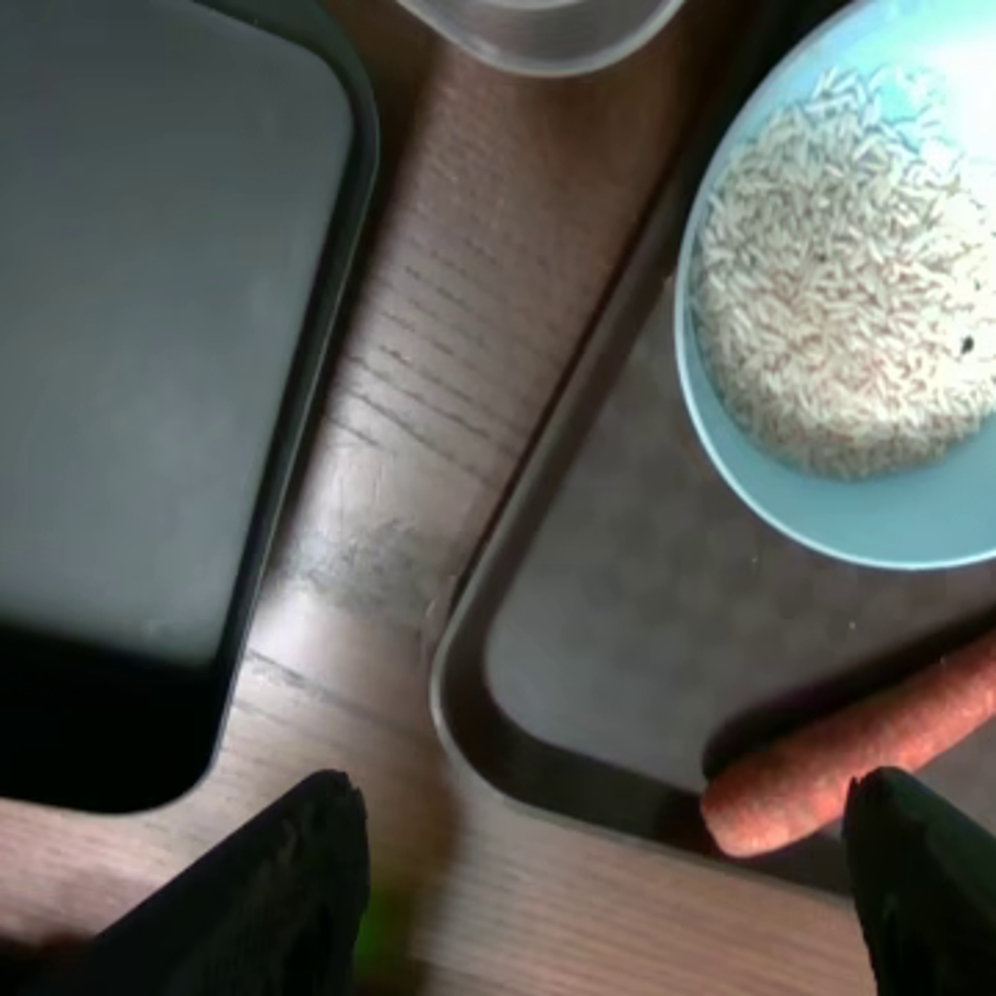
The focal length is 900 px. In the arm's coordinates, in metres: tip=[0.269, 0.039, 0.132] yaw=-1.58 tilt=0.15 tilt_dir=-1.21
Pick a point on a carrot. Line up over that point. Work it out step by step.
Carrot: pixel (773, 798)
Where the gripper would land: (516, 410)
Error right in the image ≈ 0.067 m
Error up in the image ≈ -0.108 m
Image right, in the arm's axes = (cos(yaw), sin(yaw)) = (cos(-1.58), sin(-1.58)) = (-0.009, -1.000)
Image up, in the arm's axes = (-sin(yaw), cos(yaw)) = (1.000, -0.009)
Move = error right * image right + error up * image up = 0.067 * (-0.009, -1.000) + (-0.108) * (1.000, -0.009) = (-0.109, -0.066) m
Target = tip + move = (0.269, 0.039) + (-0.109, -0.066) = (0.160, -0.027) m
Distance to move = sqrt((-0.109)^2 + (-0.066)^2) = 0.127 m
Lined up already (within 0.02 m)? 0.127 >= 0.02, so no
